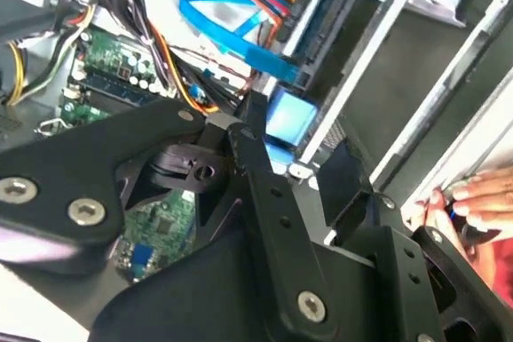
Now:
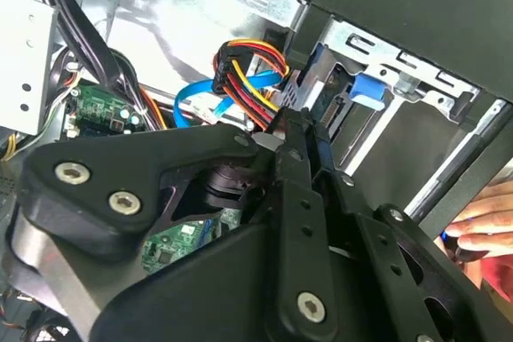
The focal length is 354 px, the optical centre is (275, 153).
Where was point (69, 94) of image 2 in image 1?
[79, 37]
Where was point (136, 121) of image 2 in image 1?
[143, 69]
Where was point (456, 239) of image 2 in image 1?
[465, 217]
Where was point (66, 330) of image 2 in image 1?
hidden
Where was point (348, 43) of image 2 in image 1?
out of view
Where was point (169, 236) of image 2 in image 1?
[170, 203]
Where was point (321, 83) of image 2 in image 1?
out of view
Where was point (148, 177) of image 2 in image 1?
on the gripper
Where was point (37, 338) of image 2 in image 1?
hidden
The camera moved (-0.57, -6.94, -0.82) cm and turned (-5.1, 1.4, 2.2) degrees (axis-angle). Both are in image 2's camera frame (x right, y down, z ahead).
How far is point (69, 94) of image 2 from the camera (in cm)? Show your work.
Same point in image 1: (79, 37)
Lens distortion: small
Without the rotation = (79, 37) rotated by (5.1, -1.4, -2.2) degrees = (56, 7)
Parallax in y = 7 - 94 = -87 px
Pixels from centre = 7 - 153 = -146 px
Depth = (focal length · move down - pixels from centre · move ahead) / parallax = (354 · (-6.94) - (-146) · (-0.82)) / (-87) = (-2456.76 - 119.72) / (-87) = -2576.48 / (-87) = 29.6 cm
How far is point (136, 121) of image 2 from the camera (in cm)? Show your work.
Same point in image 1: (143, 69)
Lens distortion: small
Without the rotation = (143, 69) rotated by (5.1, -1.4, -2.2) degrees = (126, 39)
Parallax in y = 39 - 121 = -82 px
Pixels from centre = 39 - 153 = -114 px
Depth = (focal length · move down - pixels from centre · move ahead) / parallax = (354 · (-6.94) - (-114) · (-0.82)) / (-82) = (-2456.76 - 93.48) / (-82) = -2550.24 / (-82) = 31.1 cm
